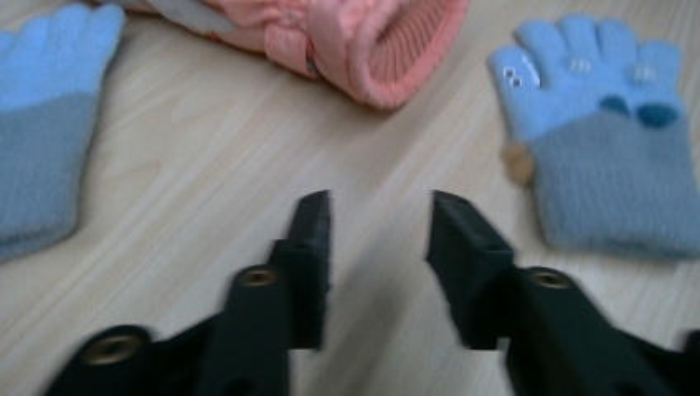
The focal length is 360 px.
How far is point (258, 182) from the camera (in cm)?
14.2
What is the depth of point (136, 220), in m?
0.134
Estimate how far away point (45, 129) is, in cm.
14.2
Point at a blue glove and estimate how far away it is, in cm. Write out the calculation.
Position in the image: (603, 124)
Edges: (522, 151), (688, 129)
Apparent size = sqrt((688 - 522)^2 + (151 - 129)^2) = 167 px
Actual size: about 6.8 cm
Distance = focal length * actual size / apparent size = 360 * 6.8 / 167 = 14.7 cm
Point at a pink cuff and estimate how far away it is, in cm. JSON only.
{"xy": [397, 42], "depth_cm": 15.3}
